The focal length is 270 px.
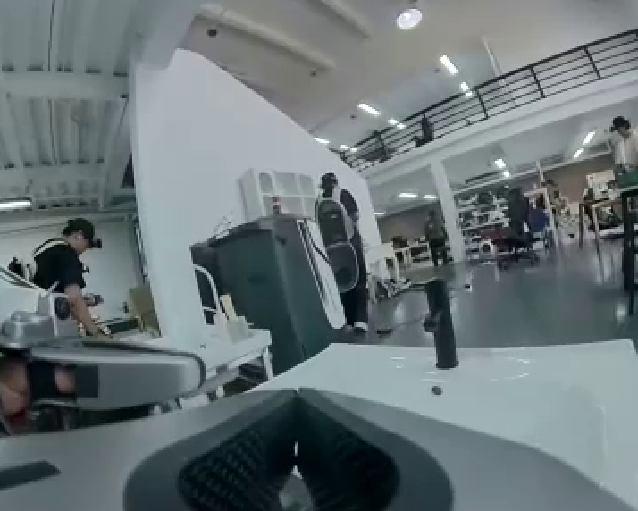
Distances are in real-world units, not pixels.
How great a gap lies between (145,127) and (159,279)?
3.245 feet

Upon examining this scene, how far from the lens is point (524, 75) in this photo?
4417 mm

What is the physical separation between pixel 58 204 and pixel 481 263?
7422 mm

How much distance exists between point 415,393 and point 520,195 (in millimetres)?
4334

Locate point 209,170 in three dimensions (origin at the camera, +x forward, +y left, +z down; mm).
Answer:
(2765, 1188, -938)

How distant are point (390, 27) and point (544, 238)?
6.030 meters

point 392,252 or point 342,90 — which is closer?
point 392,252

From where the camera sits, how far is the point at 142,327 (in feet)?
6.500

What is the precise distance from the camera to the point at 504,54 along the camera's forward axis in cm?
496.7

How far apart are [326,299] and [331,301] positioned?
5.7cm

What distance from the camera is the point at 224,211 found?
286.6 cm

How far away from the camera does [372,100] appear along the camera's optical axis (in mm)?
7968

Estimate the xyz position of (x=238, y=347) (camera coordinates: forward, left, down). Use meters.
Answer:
(0.980, 0.307, 0.354)

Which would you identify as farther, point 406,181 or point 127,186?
point 406,181

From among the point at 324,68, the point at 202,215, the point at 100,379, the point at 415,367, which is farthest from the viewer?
the point at 324,68

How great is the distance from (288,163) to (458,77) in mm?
7203

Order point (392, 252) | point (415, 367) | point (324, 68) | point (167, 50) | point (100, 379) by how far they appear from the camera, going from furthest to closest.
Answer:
point (324, 68) > point (392, 252) > point (167, 50) > point (415, 367) > point (100, 379)

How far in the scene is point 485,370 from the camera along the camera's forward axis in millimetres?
440

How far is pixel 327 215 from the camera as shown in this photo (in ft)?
7.786

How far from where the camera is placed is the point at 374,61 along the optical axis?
6623 millimetres

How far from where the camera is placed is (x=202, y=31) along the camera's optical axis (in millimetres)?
4549

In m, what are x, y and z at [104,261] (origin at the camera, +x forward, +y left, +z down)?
(3.695, 3.500, 0.091)

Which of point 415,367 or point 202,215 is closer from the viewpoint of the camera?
point 415,367
